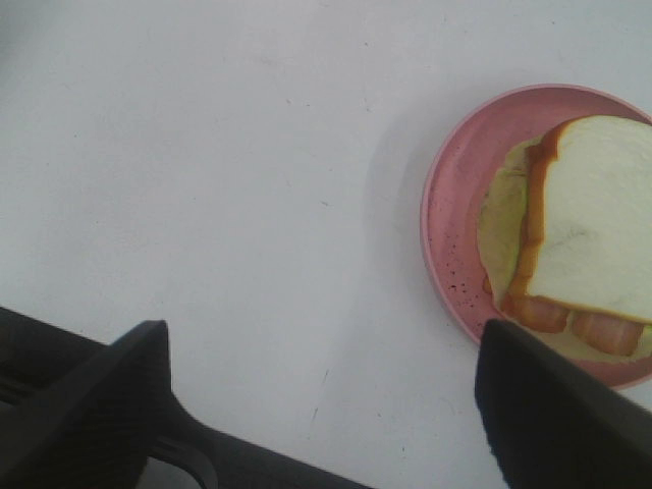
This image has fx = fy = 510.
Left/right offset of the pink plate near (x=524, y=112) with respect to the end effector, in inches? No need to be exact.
6 inches to the right

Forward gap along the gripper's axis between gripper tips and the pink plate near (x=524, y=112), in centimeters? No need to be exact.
~27 centimeters

